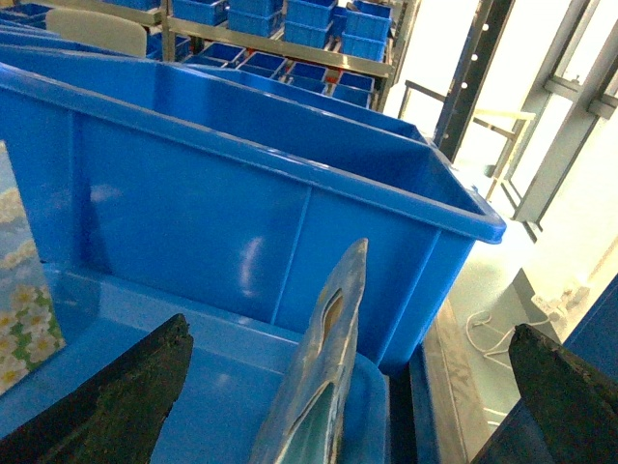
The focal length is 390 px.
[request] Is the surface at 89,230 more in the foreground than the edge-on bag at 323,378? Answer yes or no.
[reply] no
